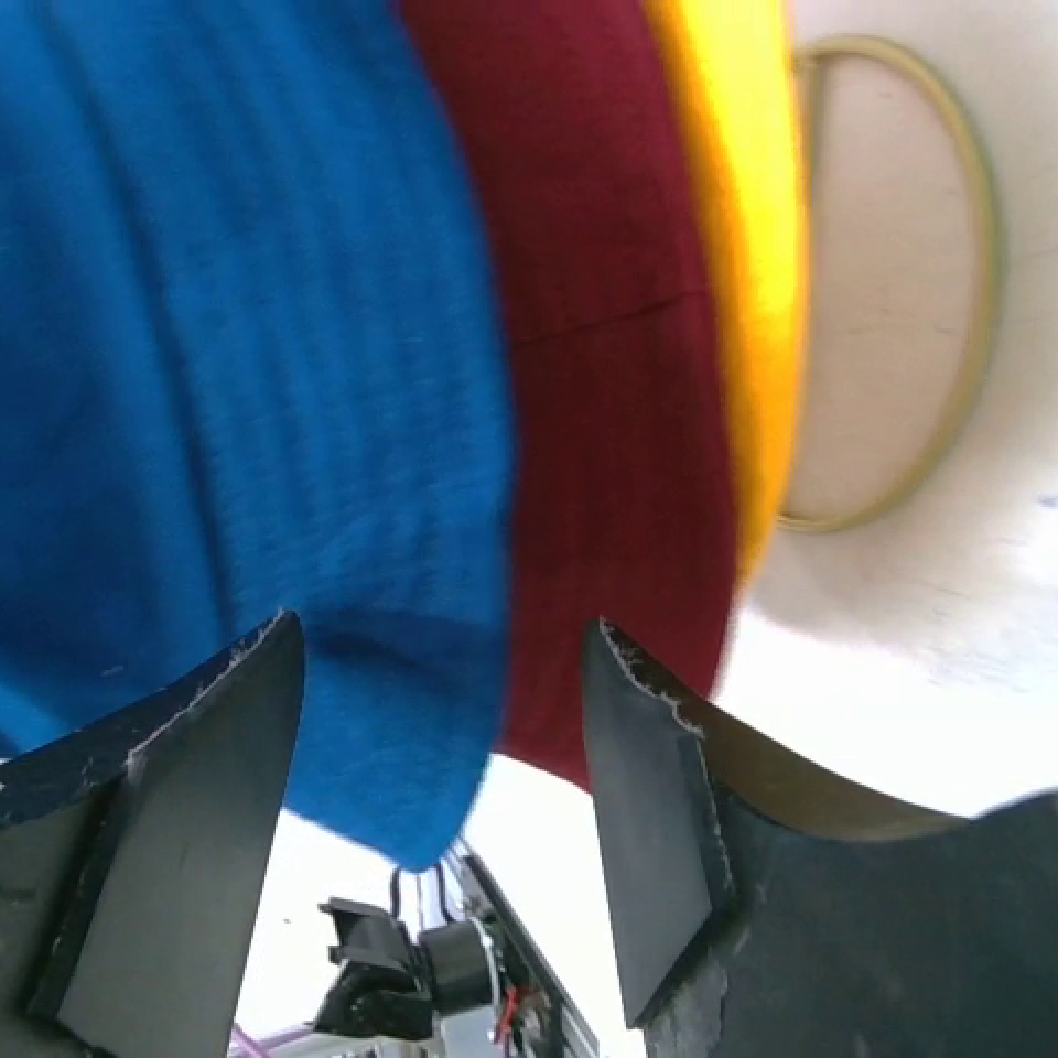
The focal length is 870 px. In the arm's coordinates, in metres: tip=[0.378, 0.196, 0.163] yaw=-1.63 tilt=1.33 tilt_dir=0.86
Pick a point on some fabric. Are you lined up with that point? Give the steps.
Fabric: pixel (139, 362)
Going straight down, the gripper lands at: (440, 638)
Gap right in the image ≈ -0.010 m
Gap up in the image ≈ 0.047 m
Image right, in the arm's axes = (cos(yaw), sin(yaw)) = (cos(-1.63), sin(-1.63)) = (-0.059, -0.998)
Image up, in the arm's axes = (-sin(yaw), cos(yaw)) = (0.998, -0.059)
Move = gap right · image right + gap up · image up = -0.010 · (-0.059, -0.998) + 0.047 · (0.998, -0.059) = (0.047, 0.007) m
Goal = tip + move = (0.378, 0.196) + (0.047, 0.007) = (0.425, 0.203) m
Length of the move = √(0.047² + 0.007²) = 0.048 m
Lined up (within 0.02 m)? 0.048 ≥ 0.02, so no
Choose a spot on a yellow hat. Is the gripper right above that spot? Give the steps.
Yellow hat: pixel (724, 45)
Going straight down, the gripper lands at: (440, 638)
Gap right in the image ≈ 0.008 m
Gap up in the image ≈ 0.095 m
Image right, in the arm's axes = (cos(yaw), sin(yaw)) = (cos(-1.63), sin(-1.63)) = (-0.059, -0.998)
Image up, in the arm's axes = (-sin(yaw), cos(yaw)) = (0.998, -0.059)
Move = gap right · image right + gap up · image up = 0.008 · (-0.059, -0.998) + 0.095 · (0.998, -0.059) = (0.094, -0.014) m
Goal = tip + move = (0.378, 0.196) + (0.094, -0.014) = (0.472, 0.182) m
Length of the move = √(0.094² + (-0.014)²) = 0.095 m
Lined up (within 0.02 m)? 0.095 ≥ 0.02, so no
